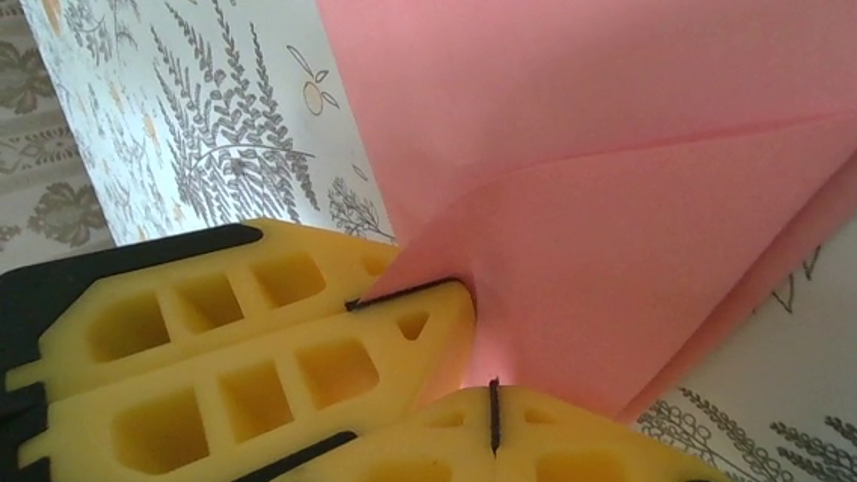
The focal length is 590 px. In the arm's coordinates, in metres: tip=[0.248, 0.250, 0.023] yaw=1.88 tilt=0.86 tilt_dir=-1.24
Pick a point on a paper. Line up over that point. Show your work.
Paper: at (635, 61)
Going straight down, the gripper lands at: (536, 385)
Error right in the picture ≈ 0.011 m
Error up in the picture ≈ 0.056 m
Picture right, in the arm's axes = (cos(yaw), sin(yaw)) = (cos(1.88), sin(1.88)) = (-0.304, 0.953)
Picture up, in the arm's axes = (-sin(yaw), cos(yaw)) = (-0.953, -0.304)
Move = error right × picture right + error up × picture up = 0.011 × (-0.304, 0.953) + 0.056 × (-0.953, -0.304) = (-0.057, -0.007) m
Goal = tip + move = (0.248, 0.250) + (-0.057, -0.007) = (0.191, 0.243) m
Length of the move = √((-0.057)² + (-0.007)²) = 0.057 m
Lined up to begin with (within 0.02 m)? 0.057 ≥ 0.02, so no
